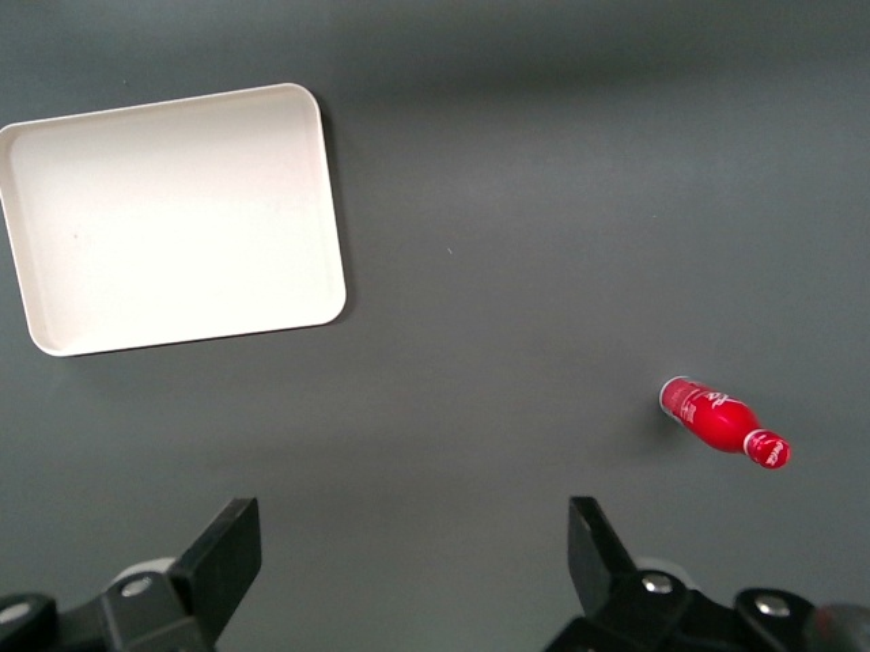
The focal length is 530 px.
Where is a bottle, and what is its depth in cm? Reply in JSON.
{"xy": [723, 427], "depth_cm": 46.6}
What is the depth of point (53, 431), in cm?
61.3
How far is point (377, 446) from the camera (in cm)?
60.7
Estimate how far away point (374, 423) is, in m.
0.605
